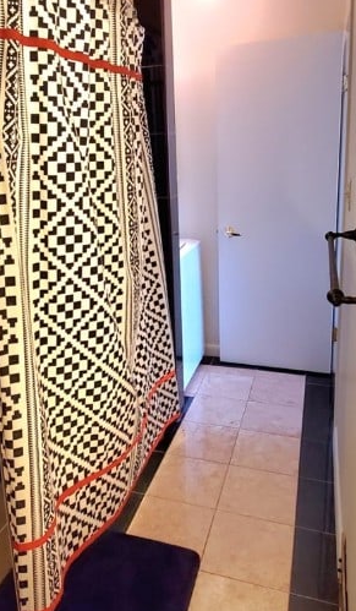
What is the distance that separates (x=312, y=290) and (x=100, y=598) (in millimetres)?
2051

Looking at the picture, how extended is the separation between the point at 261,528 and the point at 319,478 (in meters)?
0.42

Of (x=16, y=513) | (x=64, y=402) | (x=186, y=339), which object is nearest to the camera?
(x=16, y=513)

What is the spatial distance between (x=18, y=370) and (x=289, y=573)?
1.15m

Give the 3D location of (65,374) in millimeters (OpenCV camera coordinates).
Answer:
(-352, 216, 1571)

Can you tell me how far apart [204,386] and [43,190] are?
6.21 feet

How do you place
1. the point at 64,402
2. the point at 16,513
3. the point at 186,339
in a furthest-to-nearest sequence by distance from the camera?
the point at 186,339, the point at 64,402, the point at 16,513

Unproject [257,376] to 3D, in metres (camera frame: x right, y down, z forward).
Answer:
(0.50, 0.45, 3.16)

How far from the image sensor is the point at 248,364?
3.30 meters

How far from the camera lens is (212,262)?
3349mm

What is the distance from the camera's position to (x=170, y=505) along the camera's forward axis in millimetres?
2031

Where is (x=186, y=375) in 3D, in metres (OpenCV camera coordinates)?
(0.05, 0.42, 3.00)

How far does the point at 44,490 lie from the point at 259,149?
7.45 ft

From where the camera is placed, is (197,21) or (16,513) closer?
(16,513)

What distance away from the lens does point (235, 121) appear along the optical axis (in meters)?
2.98

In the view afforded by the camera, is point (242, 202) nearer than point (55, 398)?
No

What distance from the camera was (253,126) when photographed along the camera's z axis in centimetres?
295

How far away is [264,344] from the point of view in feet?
10.6

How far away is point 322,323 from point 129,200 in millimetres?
1682

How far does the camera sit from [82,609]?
156 centimetres

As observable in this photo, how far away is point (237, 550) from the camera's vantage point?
1.79m

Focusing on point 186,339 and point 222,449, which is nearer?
point 222,449

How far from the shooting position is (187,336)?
9.81 ft
